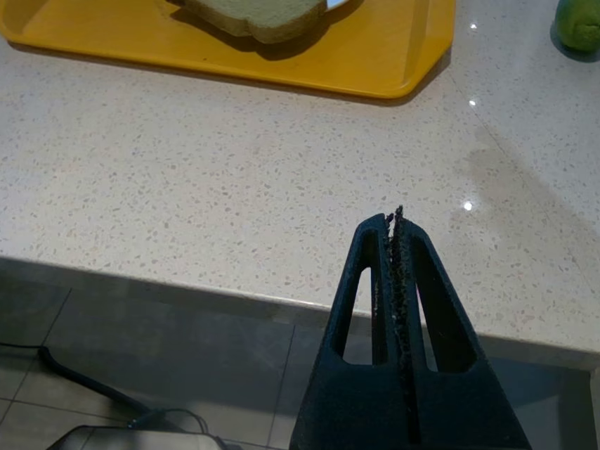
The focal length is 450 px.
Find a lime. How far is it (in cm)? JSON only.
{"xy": [589, 21], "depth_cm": 41.1}
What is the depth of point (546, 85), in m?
0.421
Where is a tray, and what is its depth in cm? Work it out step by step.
Location: (344, 63)
Opposite edges: (50, 49), (447, 49)
Size in the image = 447 - 50 = 397 px
Real size ≈ 34.7 cm
Distance = focal length × real size / size in the image = 450 × 34.7 / 397 = 39.3 cm
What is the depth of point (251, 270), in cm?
29.8
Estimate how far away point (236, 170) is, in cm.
33.8
